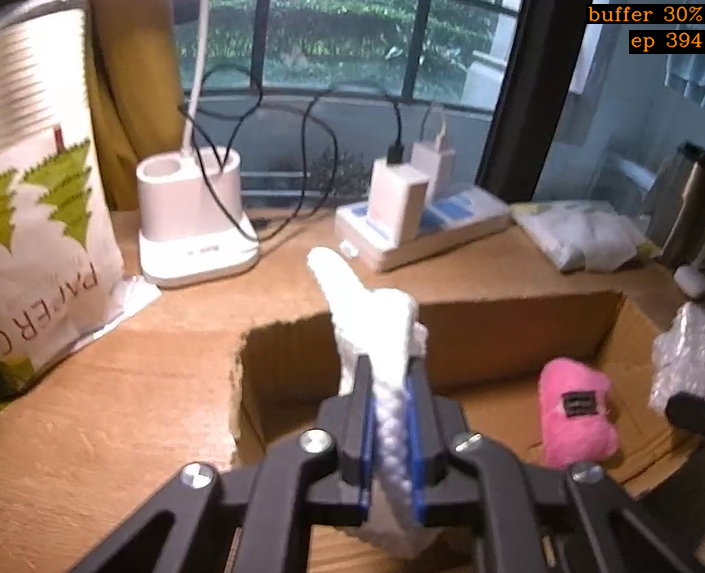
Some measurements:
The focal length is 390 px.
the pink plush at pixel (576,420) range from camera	19 centimetres
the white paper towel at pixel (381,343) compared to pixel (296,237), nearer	The white paper towel at pixel (381,343)
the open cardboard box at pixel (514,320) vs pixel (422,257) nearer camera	The open cardboard box at pixel (514,320)
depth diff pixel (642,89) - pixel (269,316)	113 centimetres
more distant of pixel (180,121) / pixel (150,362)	Pixel (180,121)
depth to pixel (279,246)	34 centimetres
